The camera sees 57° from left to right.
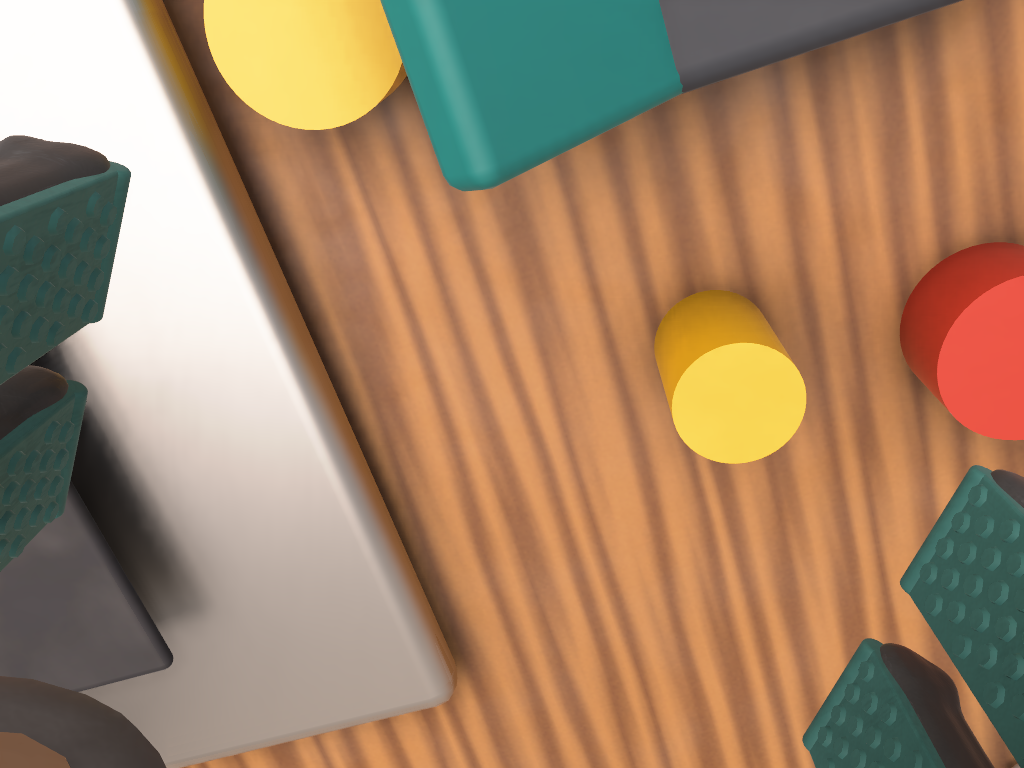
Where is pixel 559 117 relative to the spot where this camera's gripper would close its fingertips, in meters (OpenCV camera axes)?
(0.012, -0.080, 0.105)

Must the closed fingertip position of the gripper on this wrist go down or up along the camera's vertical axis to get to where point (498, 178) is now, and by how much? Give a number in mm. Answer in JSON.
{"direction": "up", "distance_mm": 63}

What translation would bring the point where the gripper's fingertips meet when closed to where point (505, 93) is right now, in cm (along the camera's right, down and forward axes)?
(-0.1, -8.2, 9.5)

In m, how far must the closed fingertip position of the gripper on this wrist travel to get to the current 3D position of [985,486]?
0.062

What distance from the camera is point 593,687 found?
0.392m

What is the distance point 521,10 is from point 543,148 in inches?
1.27

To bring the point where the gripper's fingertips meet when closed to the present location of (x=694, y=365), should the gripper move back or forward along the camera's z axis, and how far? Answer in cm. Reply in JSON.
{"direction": "forward", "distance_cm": 15.1}

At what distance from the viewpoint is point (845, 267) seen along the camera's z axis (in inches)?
12.50

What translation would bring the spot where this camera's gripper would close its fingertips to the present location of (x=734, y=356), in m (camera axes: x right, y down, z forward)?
(0.066, -0.022, 0.150)

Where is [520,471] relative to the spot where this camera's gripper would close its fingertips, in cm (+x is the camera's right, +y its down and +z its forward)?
(0.4, 1.9, 22.4)

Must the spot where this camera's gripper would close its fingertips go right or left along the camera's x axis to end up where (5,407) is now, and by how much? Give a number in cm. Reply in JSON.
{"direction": "left", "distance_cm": 5.9}

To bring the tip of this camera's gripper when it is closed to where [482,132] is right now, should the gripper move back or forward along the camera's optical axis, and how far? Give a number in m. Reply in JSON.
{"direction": "forward", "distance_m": 0.092}

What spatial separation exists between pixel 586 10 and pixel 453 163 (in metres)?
0.052

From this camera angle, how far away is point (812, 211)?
31.0cm

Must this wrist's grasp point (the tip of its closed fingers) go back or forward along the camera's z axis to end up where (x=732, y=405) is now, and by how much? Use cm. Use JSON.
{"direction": "forward", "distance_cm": 15.6}

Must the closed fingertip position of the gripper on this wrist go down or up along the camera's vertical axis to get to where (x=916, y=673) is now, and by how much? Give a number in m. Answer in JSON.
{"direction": "down", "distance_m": 0.026}

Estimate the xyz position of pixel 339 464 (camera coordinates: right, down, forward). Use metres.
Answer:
(-0.060, 0.028, 0.329)

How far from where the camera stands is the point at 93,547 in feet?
1.018

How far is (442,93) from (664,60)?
0.070m

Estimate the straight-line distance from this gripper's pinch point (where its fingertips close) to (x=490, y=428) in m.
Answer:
0.218
